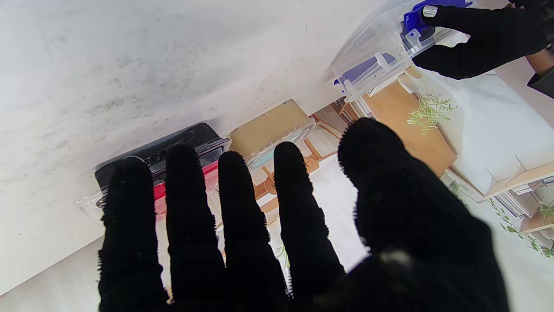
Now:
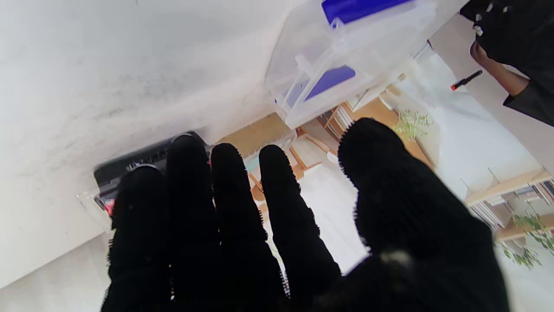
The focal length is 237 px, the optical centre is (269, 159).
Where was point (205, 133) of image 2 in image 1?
[218, 125]
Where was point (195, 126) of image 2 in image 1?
[207, 117]
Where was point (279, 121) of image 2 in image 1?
[296, 108]
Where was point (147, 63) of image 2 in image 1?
[149, 41]
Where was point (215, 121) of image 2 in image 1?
[229, 111]
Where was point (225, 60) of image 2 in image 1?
[242, 37]
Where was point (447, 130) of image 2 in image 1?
[471, 115]
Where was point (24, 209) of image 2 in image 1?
[20, 216]
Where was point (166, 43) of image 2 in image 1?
[172, 13]
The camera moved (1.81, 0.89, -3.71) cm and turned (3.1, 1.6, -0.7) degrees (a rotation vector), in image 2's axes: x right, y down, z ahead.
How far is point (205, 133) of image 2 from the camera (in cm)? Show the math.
In image 1: (218, 125)
Lens distortion: small
Without the rotation = (218, 125) rotated by (-3.1, -1.6, 0.7) degrees = (212, 137)
Shift in x = 212 - 205 = 7 px, too small to triangulate
Depth by eye ≈ 36.1 cm
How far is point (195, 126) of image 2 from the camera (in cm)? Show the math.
In image 1: (207, 117)
Lens distortion: small
Without the rotation = (207, 117) rotated by (-3.1, -1.6, 0.7) degrees = (201, 129)
Shift in x = 201 - 195 = 6 px, too small to triangulate
Depth by eye ≈ 32.2 cm
